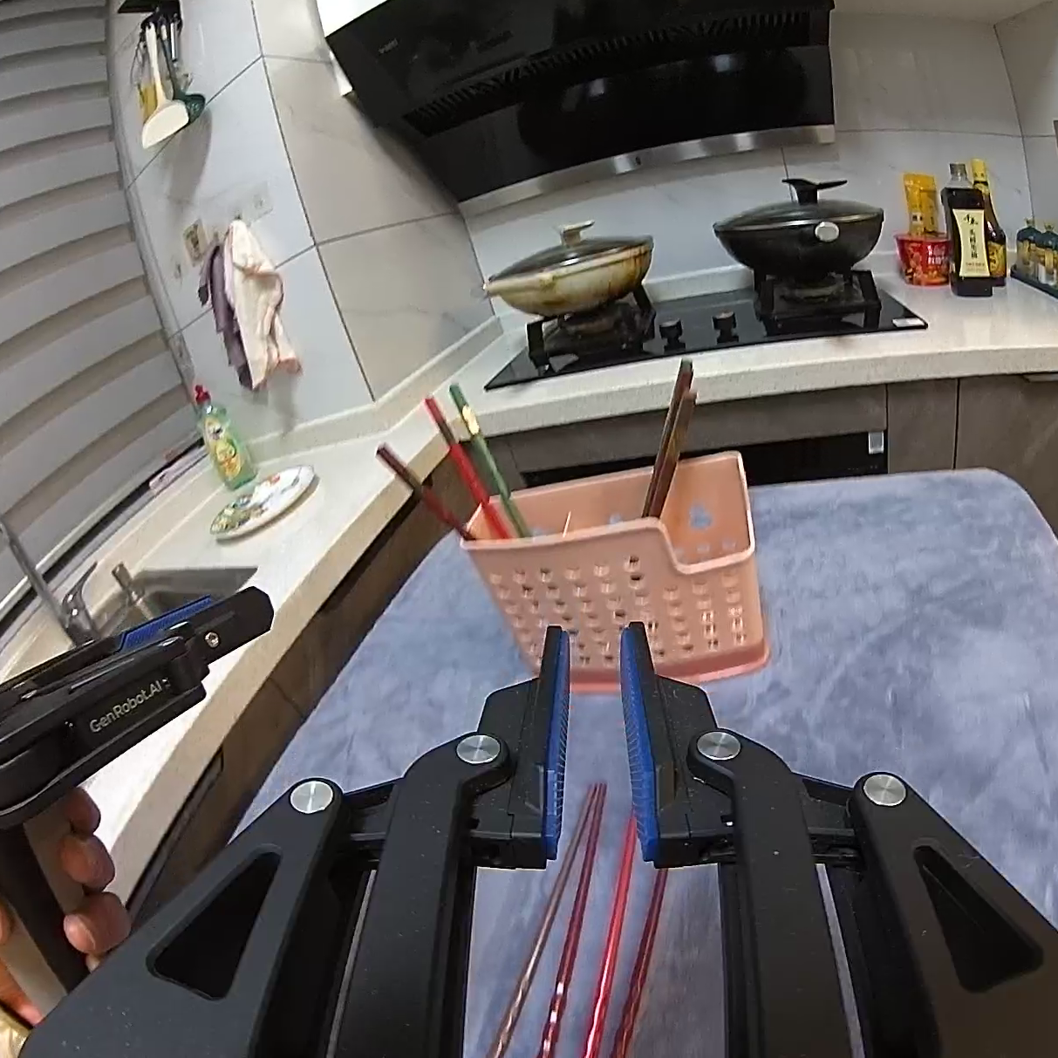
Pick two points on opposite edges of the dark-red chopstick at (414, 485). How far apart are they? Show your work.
Actual span ~ 8.6 cm
Edge pixels: (377, 448), (469, 540)
Apparent span = sqrt((469 - 377)**2 + (540 - 448)**2) = 130 px
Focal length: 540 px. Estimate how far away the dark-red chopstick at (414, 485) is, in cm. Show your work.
Depth = focal length * actual span / apparent span = 540 * 8.6 / 130 = 35.7 cm
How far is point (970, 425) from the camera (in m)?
0.669
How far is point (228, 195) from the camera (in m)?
0.691
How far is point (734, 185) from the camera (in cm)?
104.5
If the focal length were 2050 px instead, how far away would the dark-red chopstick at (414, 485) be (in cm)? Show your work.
Depth = focal length * actual span / apparent span = 2050 * 8.6 / 130 = 135.6 cm
